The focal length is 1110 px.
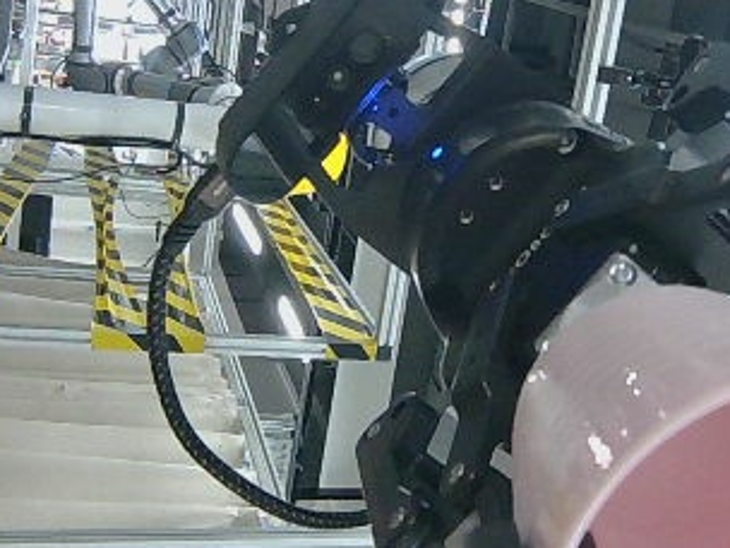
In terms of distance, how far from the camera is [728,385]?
0.447 feet

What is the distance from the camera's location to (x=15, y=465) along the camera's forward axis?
2769 millimetres

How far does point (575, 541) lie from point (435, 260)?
0.17 m

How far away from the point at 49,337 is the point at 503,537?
1.88 metres

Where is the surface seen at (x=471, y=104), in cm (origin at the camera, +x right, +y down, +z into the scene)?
(3.2, -5.0, 32.6)

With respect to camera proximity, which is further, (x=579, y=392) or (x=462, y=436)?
(x=462, y=436)

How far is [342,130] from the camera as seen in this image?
12.83 inches

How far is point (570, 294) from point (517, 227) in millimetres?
42

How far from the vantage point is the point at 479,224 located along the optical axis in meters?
0.30

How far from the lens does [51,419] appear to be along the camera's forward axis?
2.97 metres

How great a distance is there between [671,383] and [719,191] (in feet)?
0.32

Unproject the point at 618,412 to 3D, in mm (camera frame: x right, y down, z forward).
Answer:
(34, 18, 147)

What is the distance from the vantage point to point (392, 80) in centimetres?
31.7

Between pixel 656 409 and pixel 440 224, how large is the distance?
0.549 feet

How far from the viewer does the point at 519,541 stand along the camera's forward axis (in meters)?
0.15

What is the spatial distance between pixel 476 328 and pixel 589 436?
0.413ft

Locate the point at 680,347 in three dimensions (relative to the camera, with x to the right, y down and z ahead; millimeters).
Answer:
(45, 10, 156)

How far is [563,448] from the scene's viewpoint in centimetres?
15.5

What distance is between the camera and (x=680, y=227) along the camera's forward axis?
0.24m
